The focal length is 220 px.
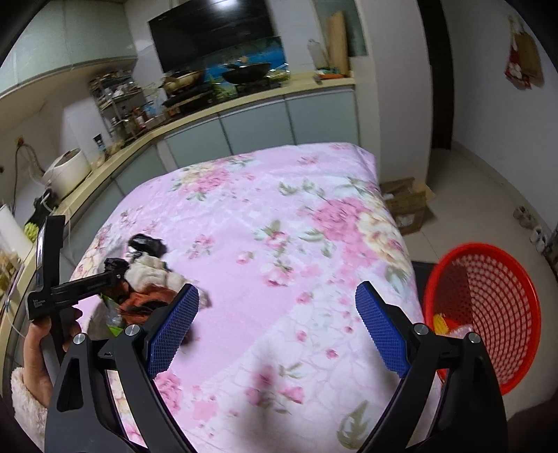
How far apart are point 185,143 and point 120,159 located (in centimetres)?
42.2

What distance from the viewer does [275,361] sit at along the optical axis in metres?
0.16

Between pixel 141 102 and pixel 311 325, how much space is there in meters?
1.88

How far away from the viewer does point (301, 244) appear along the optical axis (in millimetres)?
258

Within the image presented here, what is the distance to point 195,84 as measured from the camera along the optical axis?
3.490 feet

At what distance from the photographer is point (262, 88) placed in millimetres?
1043

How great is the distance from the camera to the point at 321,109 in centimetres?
100.1

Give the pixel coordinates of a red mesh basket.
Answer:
(495, 307)

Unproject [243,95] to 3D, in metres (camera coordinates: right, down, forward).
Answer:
(-0.182, -0.736, 1.008)

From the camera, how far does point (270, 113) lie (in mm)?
1016

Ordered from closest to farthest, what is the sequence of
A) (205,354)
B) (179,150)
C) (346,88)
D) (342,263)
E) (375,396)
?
(375,396) < (205,354) < (342,263) < (346,88) < (179,150)

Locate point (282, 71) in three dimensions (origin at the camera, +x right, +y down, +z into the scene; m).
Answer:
(0.041, -1.149, 1.260)

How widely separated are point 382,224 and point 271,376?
0.21 m

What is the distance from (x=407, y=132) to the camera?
31.78 inches

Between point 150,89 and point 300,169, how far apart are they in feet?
5.52

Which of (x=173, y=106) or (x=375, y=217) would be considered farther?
(x=173, y=106)

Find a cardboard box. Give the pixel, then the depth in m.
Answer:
(408, 206), 0.913 m

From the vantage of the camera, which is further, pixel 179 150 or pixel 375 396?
pixel 179 150

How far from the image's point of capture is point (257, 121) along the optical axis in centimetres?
104.5

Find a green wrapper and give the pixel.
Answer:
[113, 314]
